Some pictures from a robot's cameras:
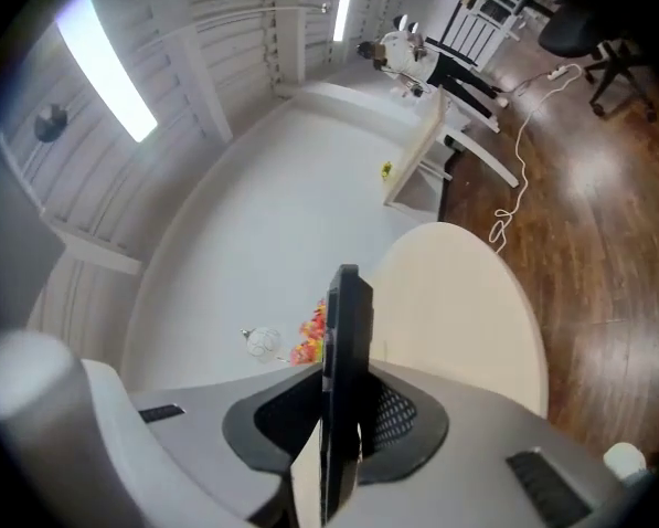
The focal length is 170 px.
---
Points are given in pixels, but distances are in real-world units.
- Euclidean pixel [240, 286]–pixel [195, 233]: 0.75 m.
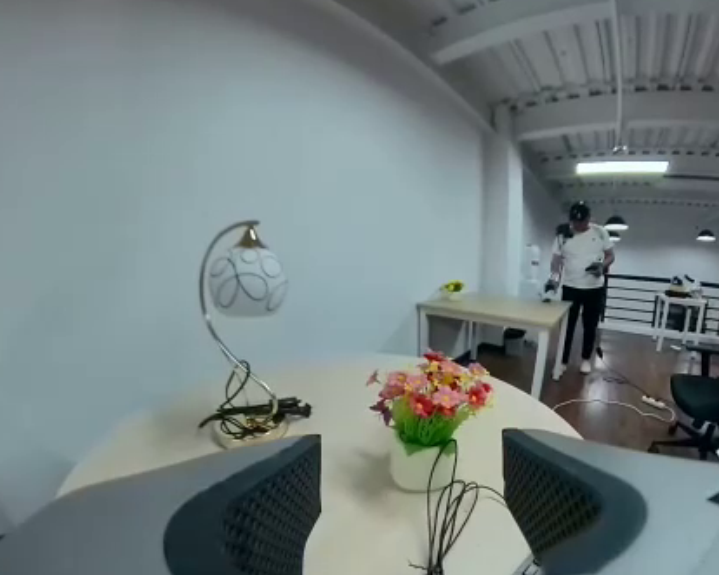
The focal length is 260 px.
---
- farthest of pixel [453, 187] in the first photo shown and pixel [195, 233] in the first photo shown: Pixel [453, 187] in the first photo shown.
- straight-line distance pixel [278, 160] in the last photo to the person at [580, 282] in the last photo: 2.65 m.
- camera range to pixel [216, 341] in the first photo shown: 1.22 m.
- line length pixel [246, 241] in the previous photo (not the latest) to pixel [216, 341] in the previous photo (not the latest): 0.93 m.
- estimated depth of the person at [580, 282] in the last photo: 1.94 m.
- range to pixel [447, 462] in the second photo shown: 0.32 m.
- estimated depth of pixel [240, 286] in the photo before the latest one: 1.36 m.
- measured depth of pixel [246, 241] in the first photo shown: 1.47 m.
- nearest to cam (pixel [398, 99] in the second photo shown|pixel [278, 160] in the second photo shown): Pixel [278, 160] in the second photo shown.
